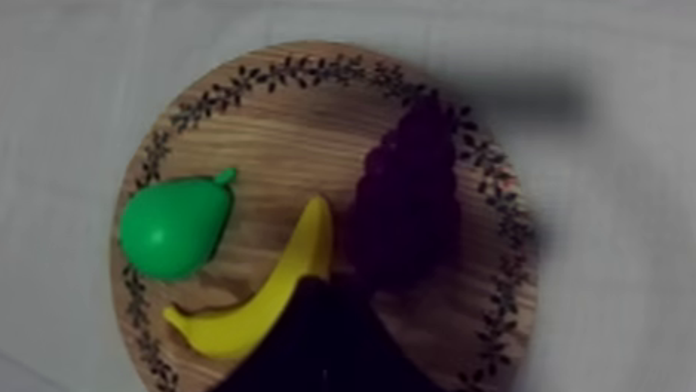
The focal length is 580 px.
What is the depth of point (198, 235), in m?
0.37
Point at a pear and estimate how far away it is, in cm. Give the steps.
Pixel: (175, 224)
Edge pixels: (171, 180), (190, 277)
Size in the image = sqrt((190 - 171)**2 + (277 - 180)**2) = 99 px
Actual size ~ 6.6 cm
Distance = focal length * actual size / size in the image = 580 * 6.6 / 99 = 38.7 cm
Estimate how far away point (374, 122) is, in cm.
37.7
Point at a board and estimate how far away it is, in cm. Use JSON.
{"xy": [276, 76], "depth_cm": 39.4}
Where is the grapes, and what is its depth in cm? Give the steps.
Pixel: (404, 195)
Edge pixels: (393, 130), (407, 286)
Size in the image = sqrt((407 - 393)**2 + (286 - 130)**2) = 157 px
Actual size ~ 9.2 cm
Distance = focal length * actual size / size in the image = 580 * 9.2 / 157 = 34.0 cm
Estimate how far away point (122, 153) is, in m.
0.43
